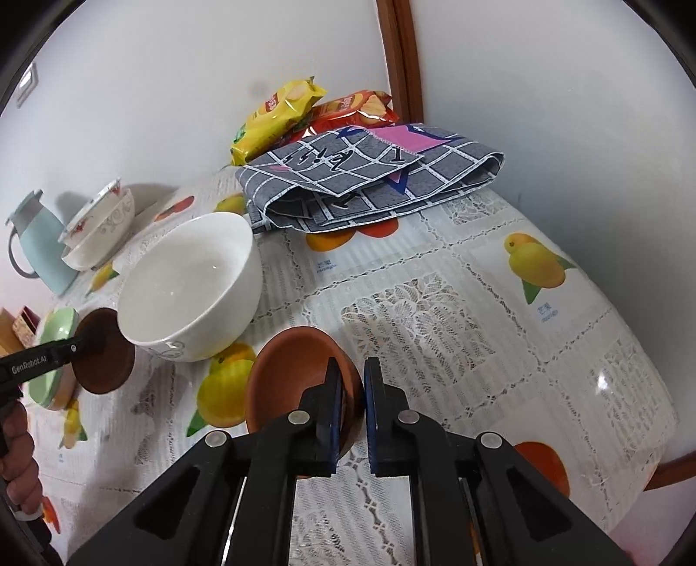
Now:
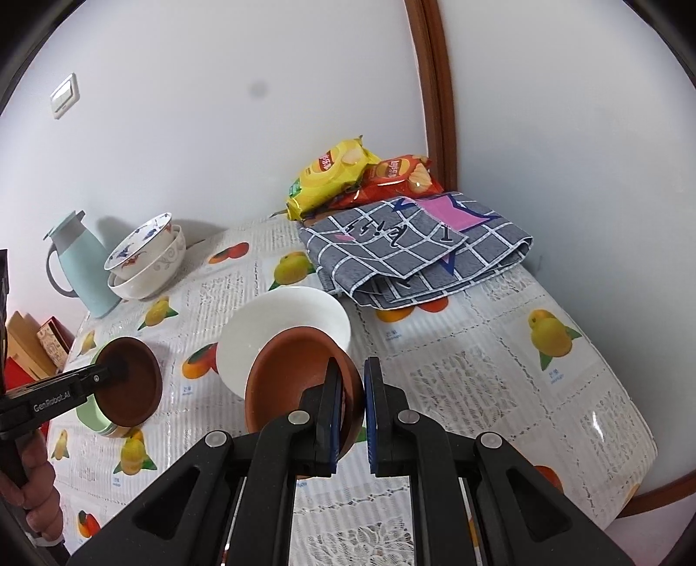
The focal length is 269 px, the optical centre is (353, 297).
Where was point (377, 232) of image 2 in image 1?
[317, 159]
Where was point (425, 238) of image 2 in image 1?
[373, 161]
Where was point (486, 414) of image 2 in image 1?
[449, 364]
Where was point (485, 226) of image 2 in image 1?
[446, 146]
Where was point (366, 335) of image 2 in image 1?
[294, 268]
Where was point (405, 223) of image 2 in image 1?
[350, 149]
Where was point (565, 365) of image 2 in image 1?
[559, 301]
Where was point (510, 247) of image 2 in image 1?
[475, 162]
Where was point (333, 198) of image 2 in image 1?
[279, 139]
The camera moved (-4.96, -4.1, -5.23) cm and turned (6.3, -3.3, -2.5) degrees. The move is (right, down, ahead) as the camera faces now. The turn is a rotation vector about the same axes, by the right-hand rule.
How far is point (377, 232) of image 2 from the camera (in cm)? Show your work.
In image 1: (317, 159)
Lens distortion: too large to triangulate
Estimated depth: about 34.4 cm
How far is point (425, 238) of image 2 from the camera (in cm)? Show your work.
In image 1: (373, 161)
Lens distortion: too large to triangulate
Estimated depth: about 33.2 cm
